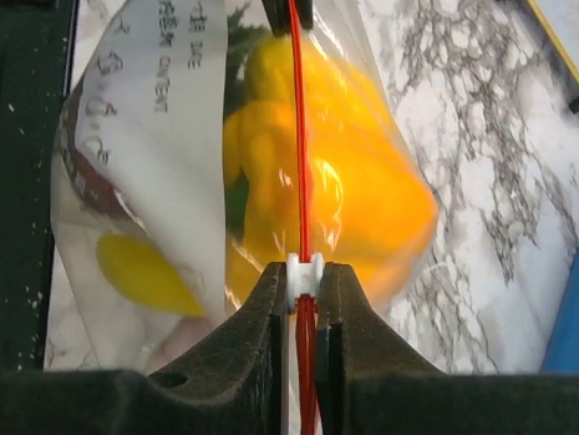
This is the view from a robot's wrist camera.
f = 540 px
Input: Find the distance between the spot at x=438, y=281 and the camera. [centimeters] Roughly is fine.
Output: roughly 46cm
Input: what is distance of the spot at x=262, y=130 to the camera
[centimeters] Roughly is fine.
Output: roughly 17cm
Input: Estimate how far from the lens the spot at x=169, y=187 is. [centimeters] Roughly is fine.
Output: roughly 17cm
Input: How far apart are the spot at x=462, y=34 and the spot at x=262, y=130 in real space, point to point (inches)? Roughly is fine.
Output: roughly 18in
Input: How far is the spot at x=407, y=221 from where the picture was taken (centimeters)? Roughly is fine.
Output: roughly 18cm
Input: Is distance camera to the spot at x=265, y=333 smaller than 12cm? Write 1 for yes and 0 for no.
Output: 1
